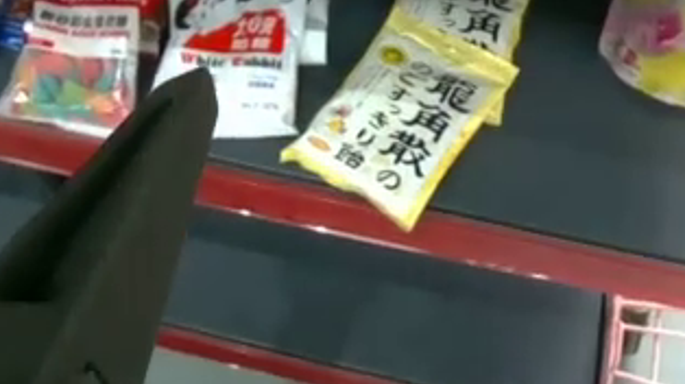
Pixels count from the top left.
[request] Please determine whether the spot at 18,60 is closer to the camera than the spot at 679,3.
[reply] No.
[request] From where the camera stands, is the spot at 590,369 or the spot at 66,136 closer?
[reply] The spot at 66,136.
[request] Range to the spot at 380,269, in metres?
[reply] 1.015 metres.
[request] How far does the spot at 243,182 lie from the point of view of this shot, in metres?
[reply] 0.634 metres.
